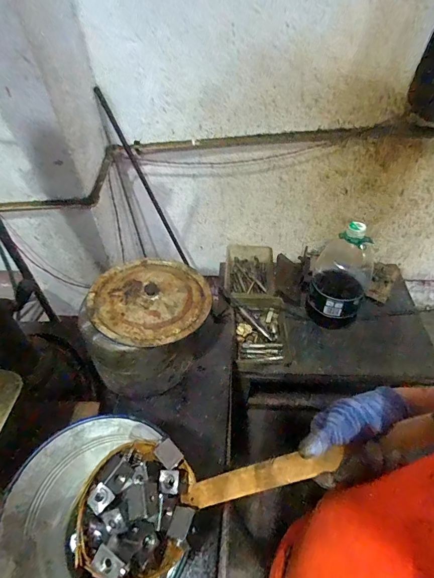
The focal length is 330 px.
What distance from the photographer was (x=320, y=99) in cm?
99.3

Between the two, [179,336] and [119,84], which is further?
[119,84]

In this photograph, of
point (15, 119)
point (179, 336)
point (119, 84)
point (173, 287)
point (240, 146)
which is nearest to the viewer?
point (179, 336)

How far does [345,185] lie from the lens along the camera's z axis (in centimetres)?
123.5

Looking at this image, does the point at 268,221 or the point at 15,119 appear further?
the point at 268,221

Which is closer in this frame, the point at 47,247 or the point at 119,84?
the point at 119,84

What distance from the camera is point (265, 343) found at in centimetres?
106.4

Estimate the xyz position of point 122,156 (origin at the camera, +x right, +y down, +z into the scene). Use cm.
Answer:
(-31.9, -44.7, 112.7)

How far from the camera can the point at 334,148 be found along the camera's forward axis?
1.118 meters

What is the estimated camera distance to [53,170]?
3.057 ft

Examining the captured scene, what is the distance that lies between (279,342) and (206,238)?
592mm

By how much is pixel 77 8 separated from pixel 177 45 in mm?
255

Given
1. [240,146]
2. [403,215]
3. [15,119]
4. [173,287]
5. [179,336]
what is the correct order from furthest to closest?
[403,215] > [240,146] > [15,119] > [173,287] > [179,336]

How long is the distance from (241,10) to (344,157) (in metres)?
0.540

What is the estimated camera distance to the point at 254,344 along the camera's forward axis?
1068 millimetres

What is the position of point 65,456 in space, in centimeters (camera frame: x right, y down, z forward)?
(-23.1, 25.6, 50.9)

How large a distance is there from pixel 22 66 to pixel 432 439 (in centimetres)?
98.9

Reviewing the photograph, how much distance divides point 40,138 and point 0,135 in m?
0.104

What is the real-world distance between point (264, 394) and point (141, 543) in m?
0.953

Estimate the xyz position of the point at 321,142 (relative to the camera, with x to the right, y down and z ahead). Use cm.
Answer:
(34.3, -48.2, 110.1)

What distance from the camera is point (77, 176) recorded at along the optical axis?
0.935 m

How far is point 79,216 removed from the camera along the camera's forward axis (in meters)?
1.058

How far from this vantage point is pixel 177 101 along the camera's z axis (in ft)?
3.374
